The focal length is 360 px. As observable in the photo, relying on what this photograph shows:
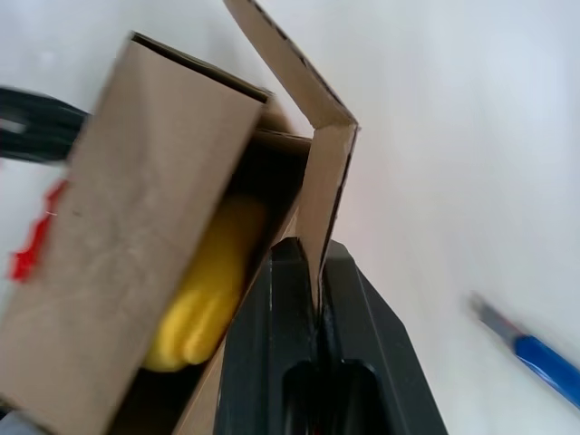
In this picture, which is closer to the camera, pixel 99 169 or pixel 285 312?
pixel 285 312

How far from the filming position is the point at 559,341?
178 mm

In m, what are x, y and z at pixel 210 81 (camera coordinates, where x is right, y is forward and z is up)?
(-0.026, 0.126, 0.047)

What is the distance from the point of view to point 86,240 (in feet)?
0.45

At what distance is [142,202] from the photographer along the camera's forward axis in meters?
0.13

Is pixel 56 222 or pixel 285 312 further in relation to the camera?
pixel 56 222

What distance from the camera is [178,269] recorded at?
0.426 feet

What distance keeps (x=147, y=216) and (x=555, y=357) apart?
0.20 meters

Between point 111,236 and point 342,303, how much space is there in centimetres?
10.5

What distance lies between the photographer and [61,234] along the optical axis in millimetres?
141

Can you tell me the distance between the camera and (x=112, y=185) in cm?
13.6

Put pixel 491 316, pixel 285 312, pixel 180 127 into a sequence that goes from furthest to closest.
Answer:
pixel 491 316 → pixel 180 127 → pixel 285 312

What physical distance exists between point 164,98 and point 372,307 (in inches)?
4.20

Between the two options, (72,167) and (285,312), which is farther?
(72,167)

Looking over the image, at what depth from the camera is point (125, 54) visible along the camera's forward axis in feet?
0.44

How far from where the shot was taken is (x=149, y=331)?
13.2cm

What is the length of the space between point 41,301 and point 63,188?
1.83 inches

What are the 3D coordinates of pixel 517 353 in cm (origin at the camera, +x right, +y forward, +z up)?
(11.6, 17.5, -7.0)

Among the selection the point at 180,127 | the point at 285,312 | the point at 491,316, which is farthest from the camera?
the point at 491,316

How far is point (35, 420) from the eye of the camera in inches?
5.49

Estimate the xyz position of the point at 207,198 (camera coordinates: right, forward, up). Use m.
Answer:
(-0.027, 0.126, 0.006)

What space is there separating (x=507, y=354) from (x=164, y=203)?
184mm

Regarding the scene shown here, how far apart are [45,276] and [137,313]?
44 millimetres
